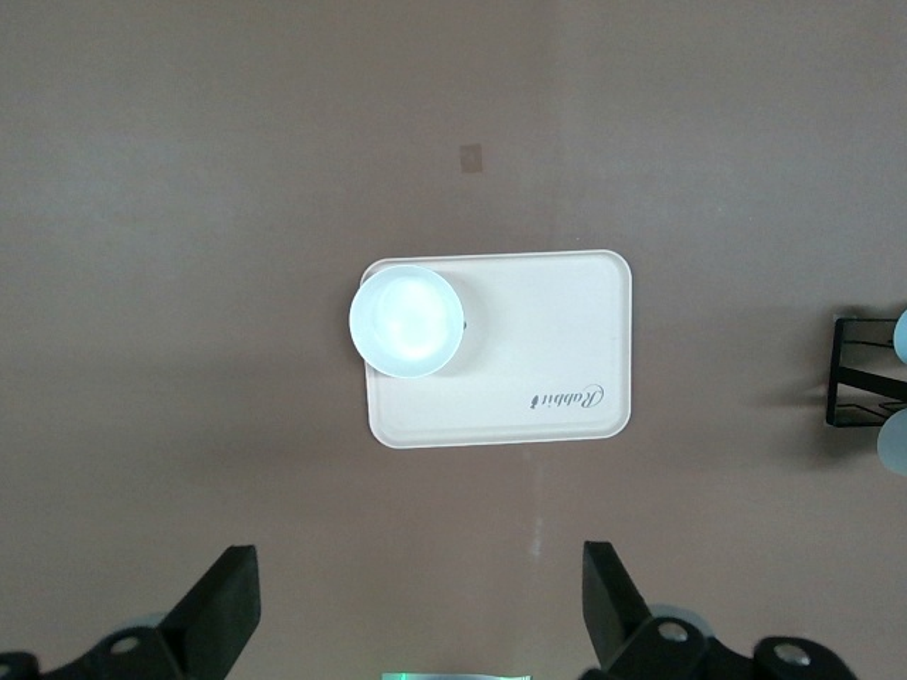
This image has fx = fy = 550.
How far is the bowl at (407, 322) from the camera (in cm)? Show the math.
Physical span ≈ 12.2 cm
Opposite edges: (349, 321), (464, 321)
Span in the image = 464 - 349 = 115 px
Distance = focal length × physical span / span in the image = 550 × 12.2 / 115 = 58.3 cm
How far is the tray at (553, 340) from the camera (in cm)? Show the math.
Physical span ≈ 21.9 cm
Opposite edges: (496, 255), (503, 442)
Span in the image = √((503 - 496)² + (442 - 255)²) = 187 px
Distance = focal length × physical span / span in the image = 550 × 21.9 / 187 = 64.4 cm
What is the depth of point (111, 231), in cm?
60.6
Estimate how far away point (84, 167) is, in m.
0.596
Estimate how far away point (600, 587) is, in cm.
12.9
